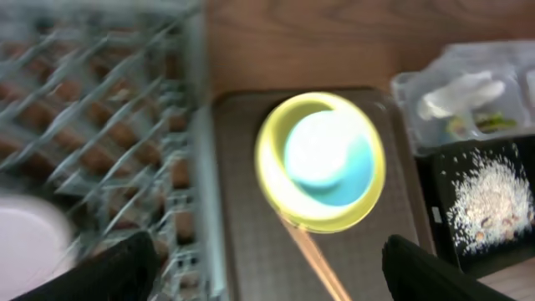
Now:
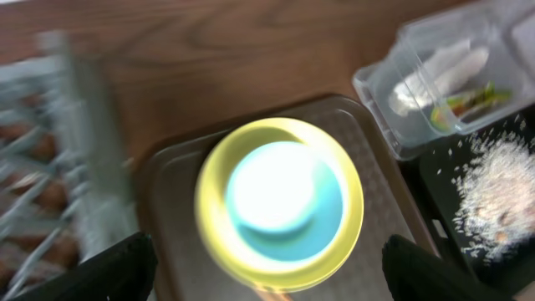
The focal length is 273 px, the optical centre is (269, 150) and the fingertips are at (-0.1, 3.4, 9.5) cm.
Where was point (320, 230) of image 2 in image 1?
[344, 193]
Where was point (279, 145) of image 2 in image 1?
[329, 116]
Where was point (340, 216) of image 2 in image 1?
[366, 184]
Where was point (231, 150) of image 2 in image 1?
[292, 110]
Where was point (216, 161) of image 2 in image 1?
[279, 117]
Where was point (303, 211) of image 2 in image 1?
[334, 175]
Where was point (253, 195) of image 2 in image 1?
[301, 152]
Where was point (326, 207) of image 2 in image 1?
[353, 176]
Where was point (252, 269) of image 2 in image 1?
[289, 205]
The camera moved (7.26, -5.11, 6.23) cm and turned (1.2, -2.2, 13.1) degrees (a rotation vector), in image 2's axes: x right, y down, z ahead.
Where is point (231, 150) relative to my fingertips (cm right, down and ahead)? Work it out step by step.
Match in image 1: (292, 110)
Lens distortion: small
Without the rotation = (292, 110) rotated by (-1.2, 2.2, -13.1) degrees = (293, 110)
Shift in x = 293 - 231 = 62 px
Pixels from centre = 293 - 269 = 24 px
Depth = (focal length * move right - pixels from centre * move ahead) / shift = (273 * 7.26 - 24 * 6.23) / 62 = (1981.98 - 149.52) / 62 = 1832.46 / 62 = 29.6 cm
Right of the camera = (x - centre x) * depth / focal length = (231 - 269) * 29.6 / 273 = -4.1 cm
Down from the camera = (y - centre y) * depth / focal length = (150 - 150) * 29.6 / 273 = 0.0 cm
Offset = (right, down, depth) - fingertips = (-4.1, 0.0, 29.6) - (-0.1, 3.4, 9.5) = (-4.0, -3.4, 20.1) cm
If I closed now, would that point be between the fingertips? no
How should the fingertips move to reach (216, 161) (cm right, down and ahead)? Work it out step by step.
Match in image 1: (279, 117)
Lens distortion: small
Without the rotation = (279, 117) rotated by (-1.2, 2.2, -13.1) degrees = (282, 120)
Shift in x = 282 - 216 = 66 px
Pixels from centre = 282 - 269 = 13 px
Depth = (focal length * move right - pixels from centre * move ahead) / shift = (273 * 7.26 - 13 * 6.23) / 66 = (1981.98 - 80.99) / 66 = 1900.99 / 66 = 28.8 cm
Right of the camera = (x - centre x) * depth / focal length = (216 - 269) * 28.8 / 273 = -5.6 cm
Down from the camera = (y - centre y) * depth / focal length = (161 - 150) * 28.8 / 273 = 1.2 cm
Offset = (right, down, depth) - fingertips = (-5.6, 1.2, 28.8) - (-0.1, 3.4, 9.5) = (-5.5, -2.2, 19.3) cm
If I closed now, would that point be between the fingertips? no
